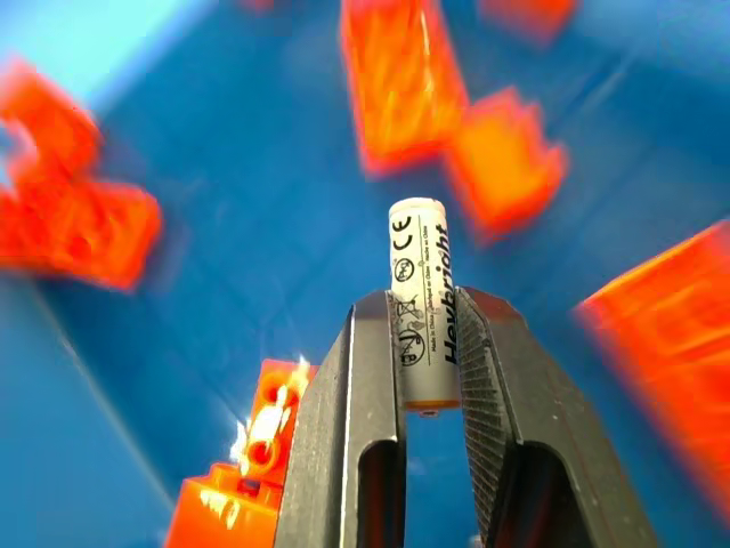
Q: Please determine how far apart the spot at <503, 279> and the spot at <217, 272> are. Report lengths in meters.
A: About 0.099 m.
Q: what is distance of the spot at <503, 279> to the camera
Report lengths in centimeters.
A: About 13.5 cm.
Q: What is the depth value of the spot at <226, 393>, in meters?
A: About 0.147 m.
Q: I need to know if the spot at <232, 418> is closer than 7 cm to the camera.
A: No.
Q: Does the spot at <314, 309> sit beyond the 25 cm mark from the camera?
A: No.
